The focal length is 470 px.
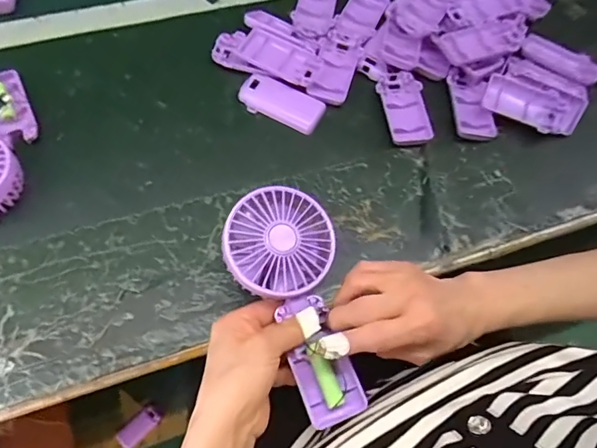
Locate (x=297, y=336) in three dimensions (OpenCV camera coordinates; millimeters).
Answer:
(-1, 81, 343)

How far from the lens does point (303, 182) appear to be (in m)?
0.502

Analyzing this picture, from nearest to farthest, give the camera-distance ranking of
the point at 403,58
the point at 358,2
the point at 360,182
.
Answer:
1. the point at 360,182
2. the point at 403,58
3. the point at 358,2

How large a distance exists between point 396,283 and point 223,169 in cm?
23.0

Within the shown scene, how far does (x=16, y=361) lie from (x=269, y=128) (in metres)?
0.329

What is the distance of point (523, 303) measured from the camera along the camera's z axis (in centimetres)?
37.9

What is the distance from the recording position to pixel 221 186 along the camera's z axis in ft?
1.609

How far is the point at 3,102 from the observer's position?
0.454m

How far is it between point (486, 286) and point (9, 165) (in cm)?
44.0

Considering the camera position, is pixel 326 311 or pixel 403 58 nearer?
pixel 326 311

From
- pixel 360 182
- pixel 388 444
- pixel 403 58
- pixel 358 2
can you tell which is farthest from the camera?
pixel 358 2

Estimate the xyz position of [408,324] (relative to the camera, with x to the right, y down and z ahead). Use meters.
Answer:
(0.077, 0.070, 0.331)

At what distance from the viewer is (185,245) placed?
46.1cm

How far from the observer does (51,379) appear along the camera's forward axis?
398 mm

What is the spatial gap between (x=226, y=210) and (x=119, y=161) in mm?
123

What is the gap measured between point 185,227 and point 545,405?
0.337 metres

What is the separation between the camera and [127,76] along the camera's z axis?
0.539m

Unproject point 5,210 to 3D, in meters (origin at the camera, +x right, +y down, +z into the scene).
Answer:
(-0.283, -0.013, 0.458)

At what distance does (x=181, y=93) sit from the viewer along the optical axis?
1.753 ft

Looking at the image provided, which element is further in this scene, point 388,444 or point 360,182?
point 360,182

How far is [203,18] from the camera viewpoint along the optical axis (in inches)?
23.49

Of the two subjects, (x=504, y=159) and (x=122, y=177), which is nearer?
(x=122, y=177)

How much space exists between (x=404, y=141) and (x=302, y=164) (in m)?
0.116
